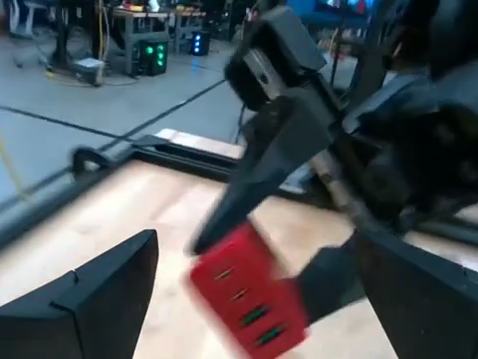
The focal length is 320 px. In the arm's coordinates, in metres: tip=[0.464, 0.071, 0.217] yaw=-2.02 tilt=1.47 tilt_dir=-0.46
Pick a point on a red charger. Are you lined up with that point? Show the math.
Red charger: at (245, 288)
Spot straight below the gripper: (248, 268)
Offset right in the image ≈ 0.000 m
Offset up in the image ≈ -0.001 m
Image right, in the arm's axes = (cos(yaw), sin(yaw)) = (cos(-2.02), sin(-2.02)) = (-0.434, -0.901)
Image up, in the arm's axes = (-sin(yaw), cos(yaw)) = (0.901, -0.434)
Move = offset right · image right + offset up · image up = 0.000 · (-0.434, -0.901) + (-0.001) · (0.901, -0.434) = (-0.001, 0.000) m
New position = tip + move = (0.464, 0.071) + (-0.001, 0.000) = (0.463, 0.071) m
Length of the move = √((-0.001)² + 0.000²) = 0.001 m
Lined up (within 0.02 m)? 0.001 < 0.02, so yes
